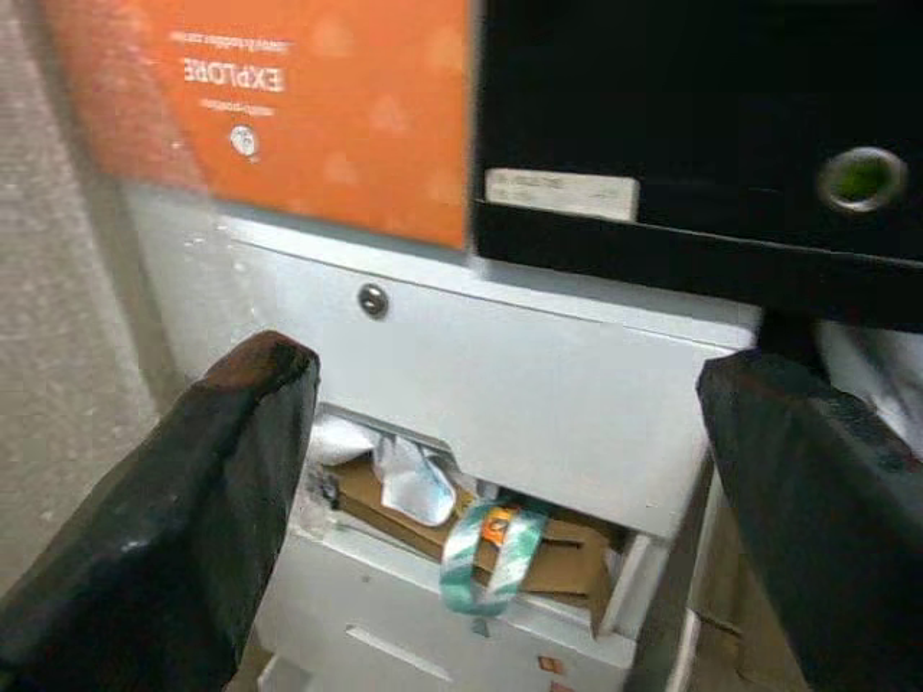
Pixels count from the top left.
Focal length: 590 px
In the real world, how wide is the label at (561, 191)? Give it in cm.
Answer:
about 1.8 centimeters
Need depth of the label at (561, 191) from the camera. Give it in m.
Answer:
about 0.268 meters
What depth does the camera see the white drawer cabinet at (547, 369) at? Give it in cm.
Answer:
about 33.8 centimeters
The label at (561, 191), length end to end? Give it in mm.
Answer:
about 71 millimeters
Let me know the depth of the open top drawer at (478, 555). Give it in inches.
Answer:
about 17.3 inches
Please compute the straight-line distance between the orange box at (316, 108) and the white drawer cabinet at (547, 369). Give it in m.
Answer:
about 0.187 meters
